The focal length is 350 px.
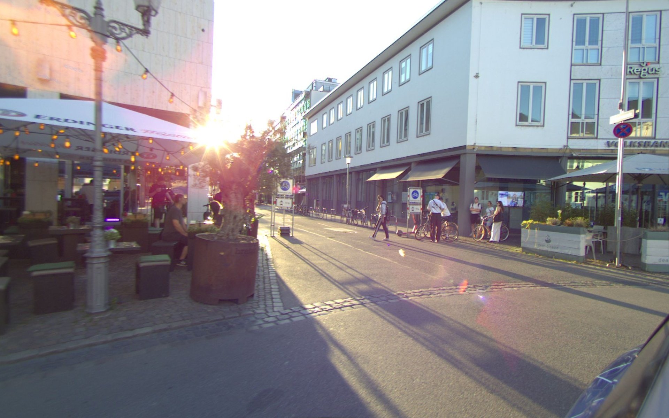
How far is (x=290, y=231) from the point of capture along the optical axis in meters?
14.6

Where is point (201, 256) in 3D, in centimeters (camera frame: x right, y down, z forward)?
(-183, 71, 493)

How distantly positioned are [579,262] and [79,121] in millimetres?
11624

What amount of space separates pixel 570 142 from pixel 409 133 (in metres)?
8.21

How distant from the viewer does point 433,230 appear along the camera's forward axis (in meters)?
13.5

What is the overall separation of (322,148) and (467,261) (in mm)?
29549

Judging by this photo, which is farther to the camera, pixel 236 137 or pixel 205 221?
pixel 205 221

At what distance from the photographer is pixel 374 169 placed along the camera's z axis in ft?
86.7

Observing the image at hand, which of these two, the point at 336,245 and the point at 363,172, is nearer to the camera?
the point at 336,245

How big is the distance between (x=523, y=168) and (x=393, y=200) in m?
31.0

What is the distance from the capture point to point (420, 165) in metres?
19.9

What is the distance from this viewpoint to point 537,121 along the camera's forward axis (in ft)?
53.3

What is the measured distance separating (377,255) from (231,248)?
5245mm

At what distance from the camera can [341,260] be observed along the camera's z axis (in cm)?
841

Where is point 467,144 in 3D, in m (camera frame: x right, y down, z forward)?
(6.46, -2.75, 16.25)

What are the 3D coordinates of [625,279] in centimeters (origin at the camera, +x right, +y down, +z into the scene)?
(630, 154, 738)

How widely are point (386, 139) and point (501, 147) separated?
877 cm

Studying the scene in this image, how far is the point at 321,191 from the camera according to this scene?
123 feet

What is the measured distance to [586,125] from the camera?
1596 cm

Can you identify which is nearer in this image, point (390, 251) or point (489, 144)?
point (390, 251)

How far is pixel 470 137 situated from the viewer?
16290 mm

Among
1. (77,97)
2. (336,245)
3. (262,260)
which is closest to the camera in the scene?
(77,97)

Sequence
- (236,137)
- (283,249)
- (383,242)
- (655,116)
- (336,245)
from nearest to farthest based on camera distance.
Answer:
1. (236,137)
2. (283,249)
3. (336,245)
4. (383,242)
5. (655,116)
